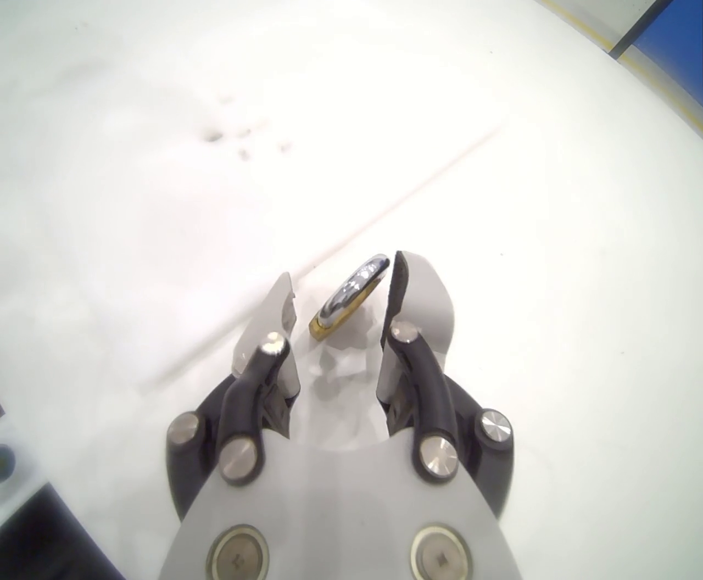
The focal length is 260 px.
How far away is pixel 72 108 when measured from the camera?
0.549 ft

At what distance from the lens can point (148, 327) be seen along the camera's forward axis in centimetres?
13.7

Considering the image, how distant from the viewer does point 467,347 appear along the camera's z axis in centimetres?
15.6

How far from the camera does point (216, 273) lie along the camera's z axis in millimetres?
149

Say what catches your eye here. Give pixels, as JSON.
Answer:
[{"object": "lock", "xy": [346, 299]}]

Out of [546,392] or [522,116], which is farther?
[522,116]

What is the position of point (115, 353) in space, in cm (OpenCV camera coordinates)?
(-12.0, 4.0, 13.2)

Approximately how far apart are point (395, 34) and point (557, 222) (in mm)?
216

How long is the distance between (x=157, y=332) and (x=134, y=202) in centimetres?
8.1

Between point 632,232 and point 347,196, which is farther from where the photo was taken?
point 632,232

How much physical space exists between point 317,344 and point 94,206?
0.514ft

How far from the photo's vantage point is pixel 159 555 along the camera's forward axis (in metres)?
0.114

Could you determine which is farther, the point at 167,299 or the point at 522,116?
the point at 522,116

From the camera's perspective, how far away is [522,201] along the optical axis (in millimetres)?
191

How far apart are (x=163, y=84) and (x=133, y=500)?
258 mm

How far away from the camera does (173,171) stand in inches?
6.39

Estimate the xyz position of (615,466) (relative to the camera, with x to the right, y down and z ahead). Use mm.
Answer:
(168, 118, 146)

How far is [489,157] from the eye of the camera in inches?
7.82
